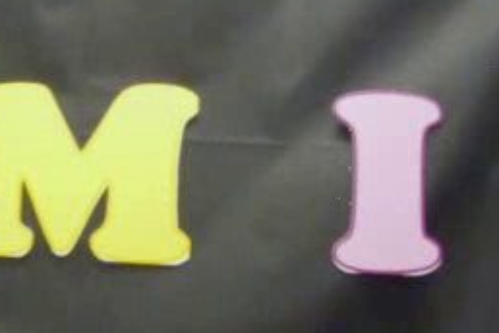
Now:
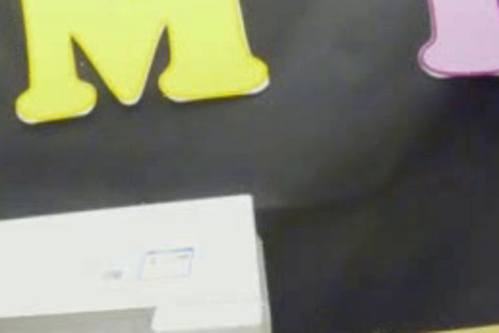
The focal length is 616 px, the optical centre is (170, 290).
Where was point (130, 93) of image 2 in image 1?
[63, 246]
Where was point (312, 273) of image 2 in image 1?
out of view
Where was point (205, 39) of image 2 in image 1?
[140, 207]
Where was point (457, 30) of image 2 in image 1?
[375, 227]
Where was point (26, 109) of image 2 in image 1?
out of view
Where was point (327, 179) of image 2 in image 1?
out of view
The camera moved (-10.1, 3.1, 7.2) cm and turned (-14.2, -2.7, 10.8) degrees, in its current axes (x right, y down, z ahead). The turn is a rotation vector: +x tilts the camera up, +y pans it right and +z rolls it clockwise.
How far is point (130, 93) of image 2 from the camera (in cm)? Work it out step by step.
Match in image 1: (63, 246)
Lens distortion: too large to triangulate
Depth by eye: about 83.3 cm
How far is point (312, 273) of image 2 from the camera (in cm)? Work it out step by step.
Match in image 1: out of view, so can't triangulate
Depth by eye: about 91.0 cm
